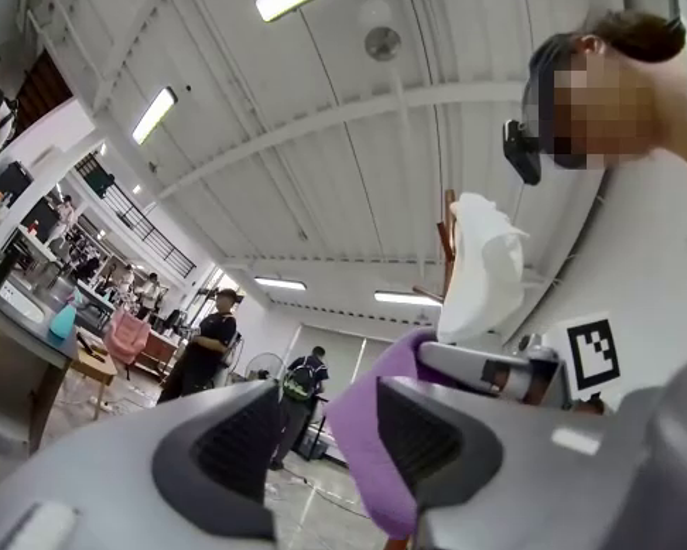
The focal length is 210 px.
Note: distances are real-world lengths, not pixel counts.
- distance between the point at <284, 96> and the point at <308, 465>: 15 ft
- distance from the point at <460, 106> to the point at <282, 464>: 13 ft
- proximity winner the point at <460, 106> vs the point at <308, 112>: the point at <460, 106>
- deeper of the point at <284, 96> and the point at <282, 464>: the point at <282, 464>
- depth of the point at <395, 122>: 5 ft
- the point at <308, 465> camera range: 8 ft
- the point at <330, 267> camera range: 10 ft
